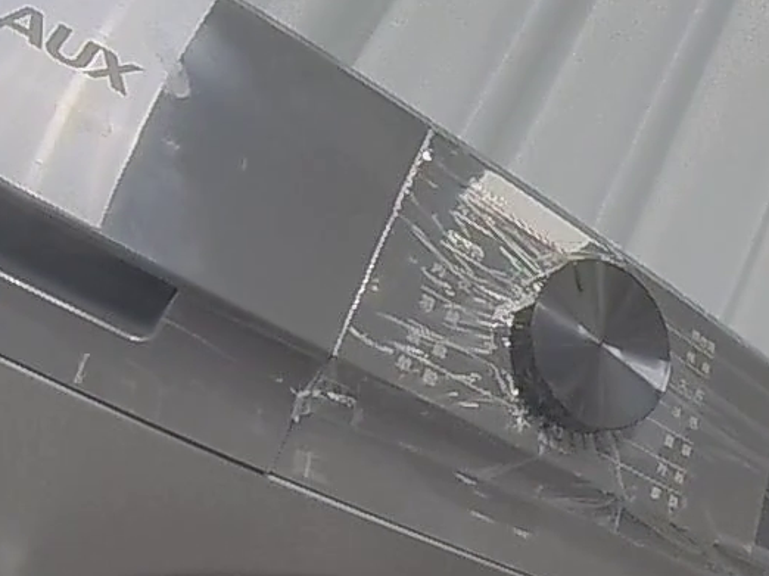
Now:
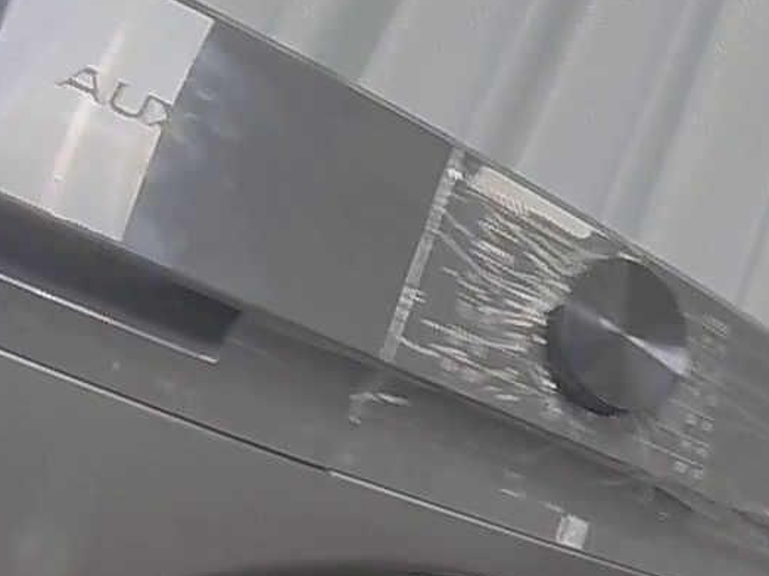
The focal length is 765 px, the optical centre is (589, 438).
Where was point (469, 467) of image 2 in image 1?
[424, 479]
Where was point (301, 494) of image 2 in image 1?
[234, 497]
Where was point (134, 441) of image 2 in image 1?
[53, 426]
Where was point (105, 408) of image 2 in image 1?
[22, 387]
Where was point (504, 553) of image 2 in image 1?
out of view
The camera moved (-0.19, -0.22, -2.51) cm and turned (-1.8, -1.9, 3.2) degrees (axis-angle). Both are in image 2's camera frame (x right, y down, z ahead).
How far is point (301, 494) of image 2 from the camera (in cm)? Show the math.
Same point in image 1: (234, 497)
Lens distortion: too large to triangulate
Depth ≈ 24.1 cm
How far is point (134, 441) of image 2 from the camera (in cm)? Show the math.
Same point in image 1: (53, 426)
Lens distortion: too large to triangulate
Depth ≈ 21.3 cm
